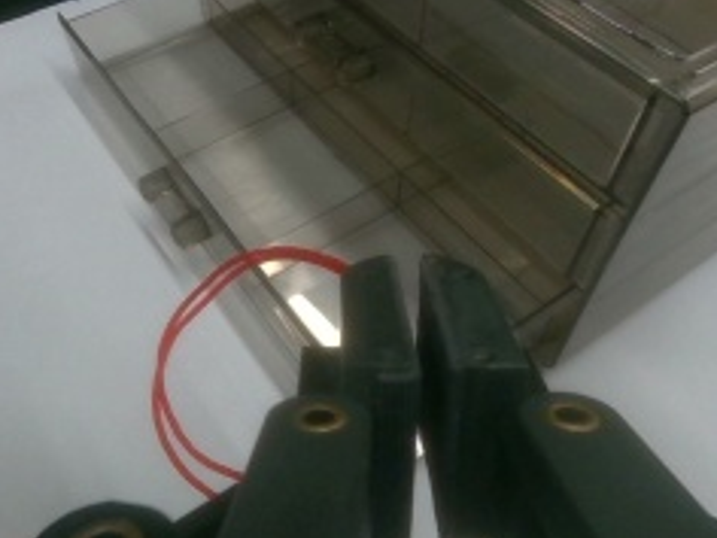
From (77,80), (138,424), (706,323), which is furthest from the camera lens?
(77,80)

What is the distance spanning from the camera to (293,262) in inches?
9.15

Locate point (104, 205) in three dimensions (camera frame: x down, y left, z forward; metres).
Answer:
(-0.024, 0.097, 0.249)

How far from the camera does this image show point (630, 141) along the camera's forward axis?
0.487 feet

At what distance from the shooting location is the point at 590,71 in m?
0.149

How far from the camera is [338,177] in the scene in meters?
0.260

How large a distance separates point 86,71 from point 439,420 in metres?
0.258

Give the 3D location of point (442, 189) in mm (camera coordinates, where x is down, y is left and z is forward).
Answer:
(-26, -28, 222)

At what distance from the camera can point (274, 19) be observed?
263mm

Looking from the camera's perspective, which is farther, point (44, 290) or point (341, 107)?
point (341, 107)

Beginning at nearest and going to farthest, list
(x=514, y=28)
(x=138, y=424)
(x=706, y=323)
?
1. (x=514, y=28)
2. (x=138, y=424)
3. (x=706, y=323)

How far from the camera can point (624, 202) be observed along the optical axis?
0.157m

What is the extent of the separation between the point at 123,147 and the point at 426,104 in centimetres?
13.4

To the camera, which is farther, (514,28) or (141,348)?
(141,348)

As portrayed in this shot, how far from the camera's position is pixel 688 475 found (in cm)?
19.1

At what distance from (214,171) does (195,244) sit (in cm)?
4.6

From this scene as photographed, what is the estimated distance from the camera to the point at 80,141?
0.271 meters

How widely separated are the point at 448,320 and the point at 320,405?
21mm

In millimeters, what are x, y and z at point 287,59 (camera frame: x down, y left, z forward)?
(-86, 29, 268)

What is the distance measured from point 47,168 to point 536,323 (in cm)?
19.7

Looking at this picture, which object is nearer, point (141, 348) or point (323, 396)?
point (323, 396)

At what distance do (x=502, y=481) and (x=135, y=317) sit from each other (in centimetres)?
16.9

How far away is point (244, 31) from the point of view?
29.0 centimetres
